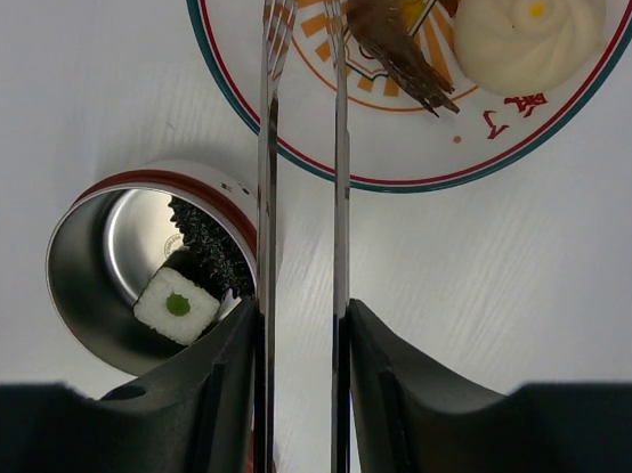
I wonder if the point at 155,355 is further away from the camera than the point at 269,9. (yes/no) yes
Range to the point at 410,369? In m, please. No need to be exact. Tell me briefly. 0.09 m from the camera.
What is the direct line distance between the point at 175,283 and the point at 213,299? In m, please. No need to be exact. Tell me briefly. The distance is about 0.02 m.
